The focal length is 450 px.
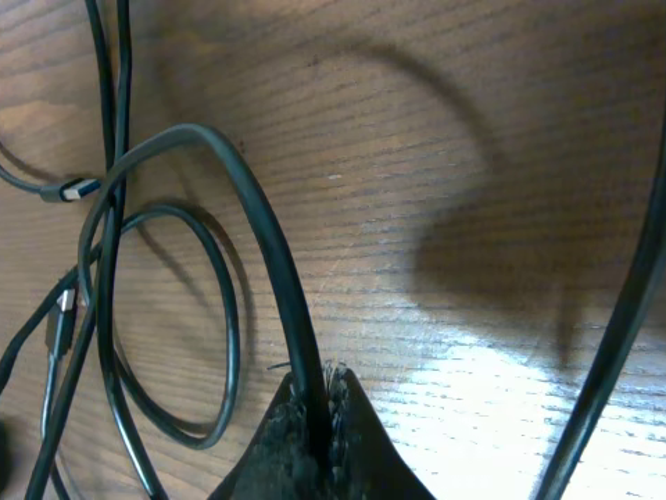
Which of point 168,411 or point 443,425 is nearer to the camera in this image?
point 443,425

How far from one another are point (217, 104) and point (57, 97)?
0.105m

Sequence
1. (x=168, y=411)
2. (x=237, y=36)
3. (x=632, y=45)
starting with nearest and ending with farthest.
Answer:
(x=632, y=45)
(x=237, y=36)
(x=168, y=411)

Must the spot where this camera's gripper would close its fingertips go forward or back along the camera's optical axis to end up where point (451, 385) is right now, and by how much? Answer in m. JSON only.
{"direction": "forward", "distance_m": 0.032}

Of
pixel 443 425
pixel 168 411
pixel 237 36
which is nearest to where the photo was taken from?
pixel 443 425

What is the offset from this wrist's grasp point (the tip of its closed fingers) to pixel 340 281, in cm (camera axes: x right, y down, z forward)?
(0.7, -2.5, 4.6)

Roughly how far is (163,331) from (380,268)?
10.5 cm

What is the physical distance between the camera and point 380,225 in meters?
0.132

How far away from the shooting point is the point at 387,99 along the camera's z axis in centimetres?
12.6

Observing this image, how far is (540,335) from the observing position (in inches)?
4.48

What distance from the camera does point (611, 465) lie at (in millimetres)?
109

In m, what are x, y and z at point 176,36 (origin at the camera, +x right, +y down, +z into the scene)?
(-0.058, -0.079, 0.163)

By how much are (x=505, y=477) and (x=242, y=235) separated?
10.9 centimetres

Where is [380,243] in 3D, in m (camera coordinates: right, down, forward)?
(0.014, -0.002, 0.132)

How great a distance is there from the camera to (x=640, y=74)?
0.098 m

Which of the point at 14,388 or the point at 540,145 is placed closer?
the point at 540,145

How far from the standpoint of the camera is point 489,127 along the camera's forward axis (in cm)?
11.4

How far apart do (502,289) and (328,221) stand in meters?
0.054

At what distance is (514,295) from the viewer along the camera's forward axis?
0.116 m

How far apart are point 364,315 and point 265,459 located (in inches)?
3.16

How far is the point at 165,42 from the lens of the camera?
16.7cm

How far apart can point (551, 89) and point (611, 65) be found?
0.039ft

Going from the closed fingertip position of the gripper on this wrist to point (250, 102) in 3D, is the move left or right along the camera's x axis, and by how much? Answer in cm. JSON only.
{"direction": "left", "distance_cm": 2.3}

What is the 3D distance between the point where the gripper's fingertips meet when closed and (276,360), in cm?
6.4

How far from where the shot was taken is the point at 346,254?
13.8cm

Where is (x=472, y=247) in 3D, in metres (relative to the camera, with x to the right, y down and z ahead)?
(0.036, -0.001, 0.119)

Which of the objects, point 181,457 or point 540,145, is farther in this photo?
point 181,457
